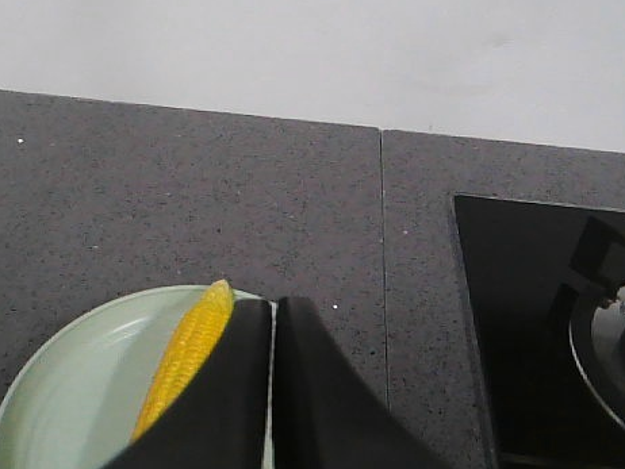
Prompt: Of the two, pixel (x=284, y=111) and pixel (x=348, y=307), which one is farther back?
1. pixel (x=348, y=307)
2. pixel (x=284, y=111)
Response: 2. pixel (x=284, y=111)

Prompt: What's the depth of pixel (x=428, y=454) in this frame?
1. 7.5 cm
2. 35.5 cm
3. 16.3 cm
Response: 1. 7.5 cm

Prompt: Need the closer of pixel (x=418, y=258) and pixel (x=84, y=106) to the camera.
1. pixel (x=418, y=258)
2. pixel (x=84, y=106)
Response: 1. pixel (x=418, y=258)

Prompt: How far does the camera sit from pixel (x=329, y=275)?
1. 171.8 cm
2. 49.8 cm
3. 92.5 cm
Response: 2. 49.8 cm

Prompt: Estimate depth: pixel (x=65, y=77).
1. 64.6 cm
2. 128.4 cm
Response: 1. 64.6 cm

